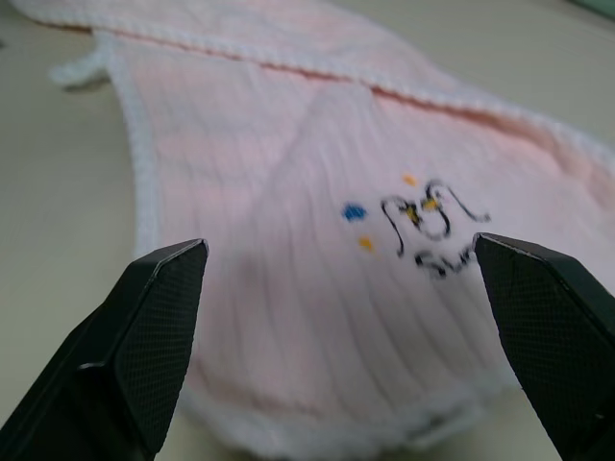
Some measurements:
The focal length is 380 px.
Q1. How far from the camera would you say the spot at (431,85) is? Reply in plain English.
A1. The estimated depth of the spot at (431,85) from the camera is 239 millimetres.

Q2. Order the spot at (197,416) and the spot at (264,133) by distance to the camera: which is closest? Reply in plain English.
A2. Out of the spot at (197,416) and the spot at (264,133), closest to the camera is the spot at (197,416).

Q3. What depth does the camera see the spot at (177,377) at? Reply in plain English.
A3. The spot at (177,377) appears at a camera distance of 79 millimetres.

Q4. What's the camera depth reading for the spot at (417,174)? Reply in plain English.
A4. The camera is separated from the spot at (417,174) by 187 millimetres.

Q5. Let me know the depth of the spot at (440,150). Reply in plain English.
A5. From the lens, the spot at (440,150) is about 201 millimetres away.

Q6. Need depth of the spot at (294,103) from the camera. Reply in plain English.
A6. The camera's distance to the spot at (294,103) comes out to 214 millimetres.

